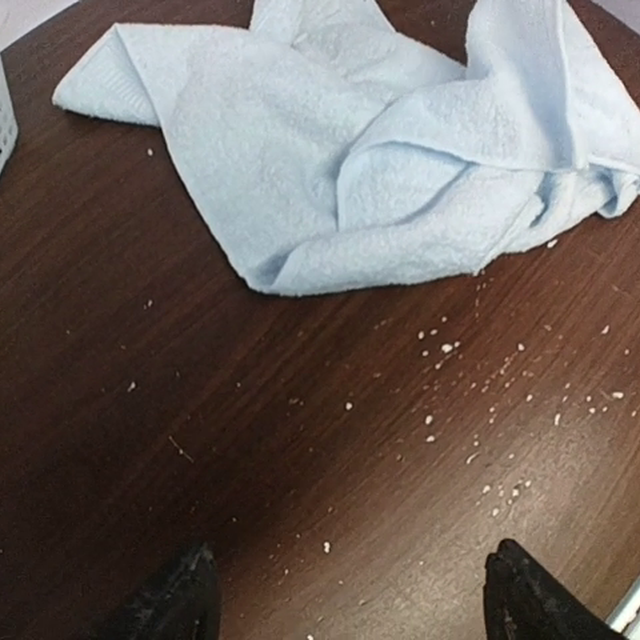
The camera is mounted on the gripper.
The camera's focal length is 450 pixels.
Q1. Sideways, where's the towel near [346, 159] compared to the fingertips? In mm, please. Answer in JSON. Use signs: + is right.
A1. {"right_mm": -4}

Q2. Forward gap along the gripper's axis between gripper tips and the towel? In mm, please. Answer in JSON.
A2. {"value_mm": 200}

Q3. Tell me whether the towel is above or below the gripper axis in the wrist view, and how far. In mm, please. Answer in JSON. Count down as positive.
A3. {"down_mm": -77}

